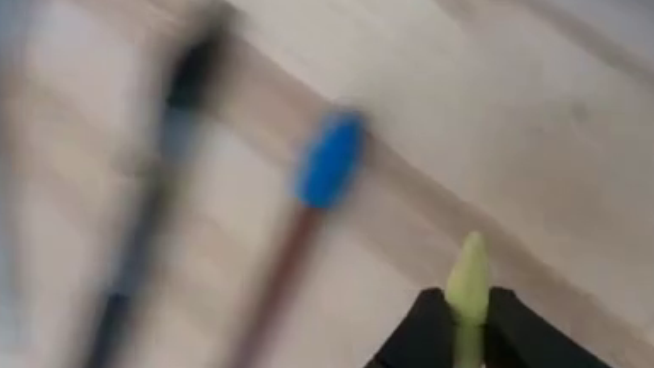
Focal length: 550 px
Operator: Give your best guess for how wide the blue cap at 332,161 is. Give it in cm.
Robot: My estimate is 1.2 cm.
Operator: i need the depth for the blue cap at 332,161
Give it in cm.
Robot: The camera is 13.1 cm from the blue cap at 332,161.
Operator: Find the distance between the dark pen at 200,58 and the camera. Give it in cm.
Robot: Around 14.1 cm.
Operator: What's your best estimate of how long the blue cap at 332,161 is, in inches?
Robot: Best guess, 1.0 in.
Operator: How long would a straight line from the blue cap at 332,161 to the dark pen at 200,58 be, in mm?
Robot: Estimated: 46 mm.
